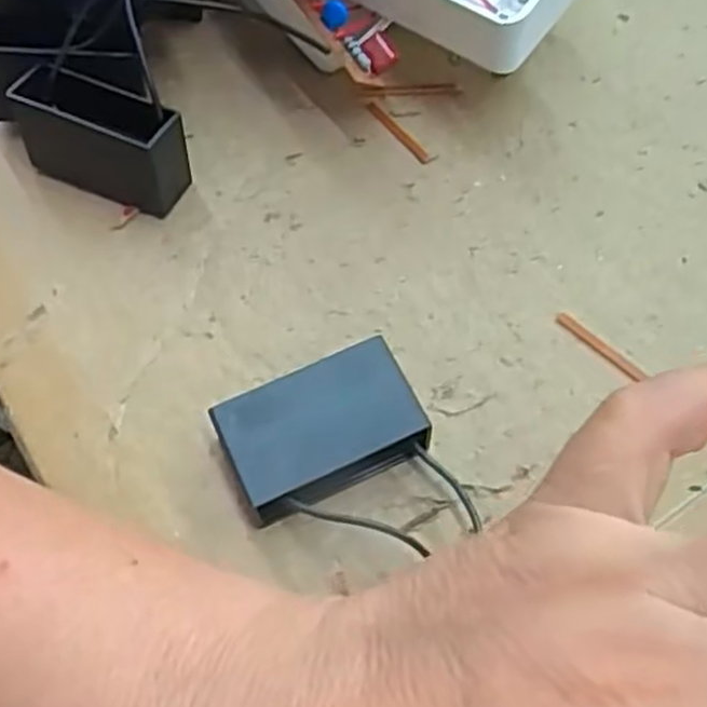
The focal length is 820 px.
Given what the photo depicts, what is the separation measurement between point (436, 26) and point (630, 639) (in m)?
0.195

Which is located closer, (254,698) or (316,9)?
(254,698)

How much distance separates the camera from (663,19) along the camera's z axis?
0.943ft

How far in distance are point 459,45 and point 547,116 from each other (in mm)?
41

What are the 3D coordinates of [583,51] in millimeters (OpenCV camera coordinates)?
(81, -106, 284)

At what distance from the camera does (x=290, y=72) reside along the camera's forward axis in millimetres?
283

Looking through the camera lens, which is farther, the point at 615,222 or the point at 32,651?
the point at 615,222

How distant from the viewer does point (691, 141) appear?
0.858 feet

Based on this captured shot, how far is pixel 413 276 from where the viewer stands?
24.0 cm

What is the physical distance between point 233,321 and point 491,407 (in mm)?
77

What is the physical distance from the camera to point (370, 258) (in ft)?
0.800

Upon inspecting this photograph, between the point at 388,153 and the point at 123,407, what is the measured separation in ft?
0.375

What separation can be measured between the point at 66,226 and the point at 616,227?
16.9 cm

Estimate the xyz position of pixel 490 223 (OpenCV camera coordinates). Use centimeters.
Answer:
(4.2, -3.9, 24.8)

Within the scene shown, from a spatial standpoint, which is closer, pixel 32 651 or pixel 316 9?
pixel 32 651

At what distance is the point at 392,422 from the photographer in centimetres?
20.0

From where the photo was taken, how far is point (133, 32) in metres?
0.241

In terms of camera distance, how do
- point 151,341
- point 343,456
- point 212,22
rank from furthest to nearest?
point 212,22 > point 151,341 > point 343,456

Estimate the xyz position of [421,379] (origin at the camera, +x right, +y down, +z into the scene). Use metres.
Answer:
(0.019, 0.007, 0.224)

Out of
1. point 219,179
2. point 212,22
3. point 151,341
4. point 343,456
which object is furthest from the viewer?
point 212,22

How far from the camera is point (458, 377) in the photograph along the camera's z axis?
22.5 centimetres

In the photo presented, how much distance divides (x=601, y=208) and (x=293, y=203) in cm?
9.6

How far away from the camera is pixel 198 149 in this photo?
26.6 cm
